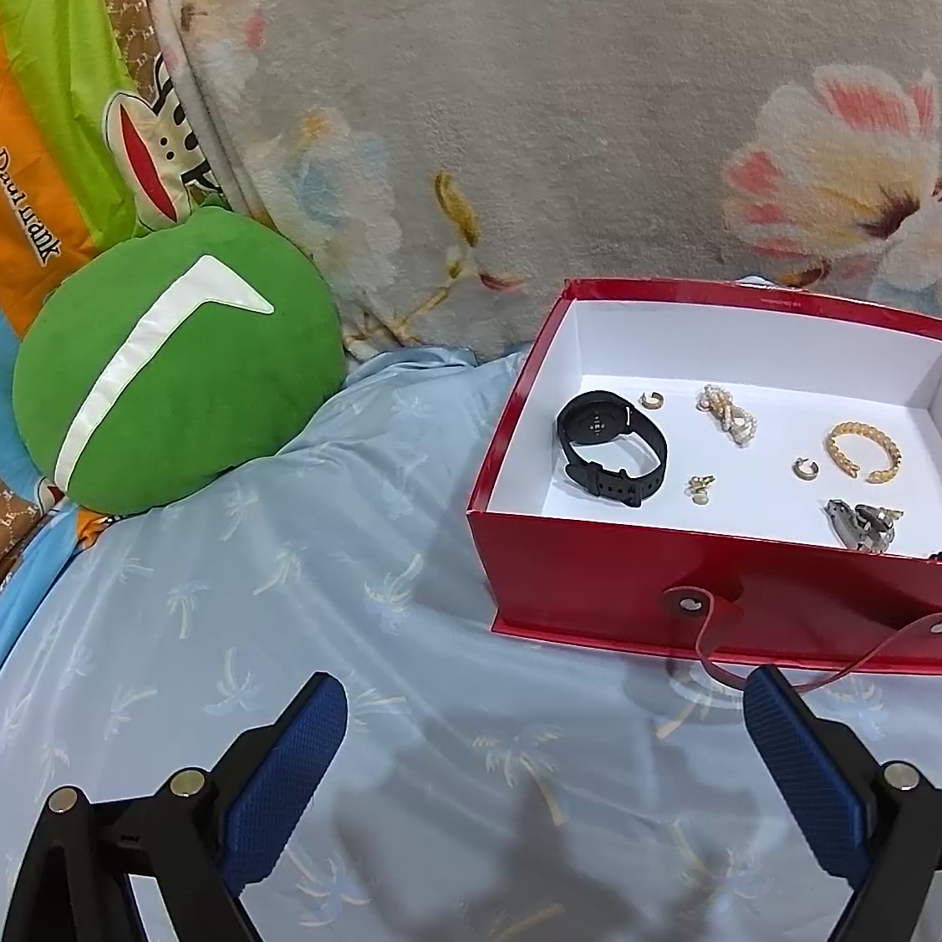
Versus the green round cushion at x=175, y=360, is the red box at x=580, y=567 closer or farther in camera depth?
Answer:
closer
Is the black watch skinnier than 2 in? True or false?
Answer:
false
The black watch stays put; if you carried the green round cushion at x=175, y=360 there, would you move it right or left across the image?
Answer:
right
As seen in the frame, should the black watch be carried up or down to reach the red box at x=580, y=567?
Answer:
down
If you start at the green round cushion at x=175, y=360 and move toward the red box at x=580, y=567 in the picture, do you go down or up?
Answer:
down
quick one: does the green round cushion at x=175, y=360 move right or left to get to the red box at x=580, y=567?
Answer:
right
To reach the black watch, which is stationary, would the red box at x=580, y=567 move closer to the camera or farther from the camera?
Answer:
farther
